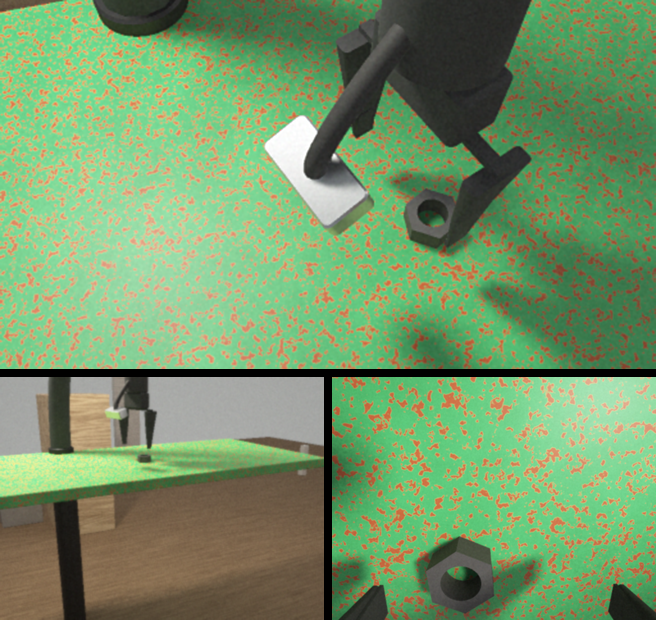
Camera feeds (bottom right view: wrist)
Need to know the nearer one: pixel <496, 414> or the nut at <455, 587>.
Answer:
pixel <496, 414>
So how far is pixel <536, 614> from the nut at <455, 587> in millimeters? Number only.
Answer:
68
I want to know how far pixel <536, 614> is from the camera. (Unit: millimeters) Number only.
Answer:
177
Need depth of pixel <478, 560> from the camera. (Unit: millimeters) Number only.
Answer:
138
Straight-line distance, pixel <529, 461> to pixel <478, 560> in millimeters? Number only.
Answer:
66
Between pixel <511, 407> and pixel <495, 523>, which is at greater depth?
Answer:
pixel <495, 523>
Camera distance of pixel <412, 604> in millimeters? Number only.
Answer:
170
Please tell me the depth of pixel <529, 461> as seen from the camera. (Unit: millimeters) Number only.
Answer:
143
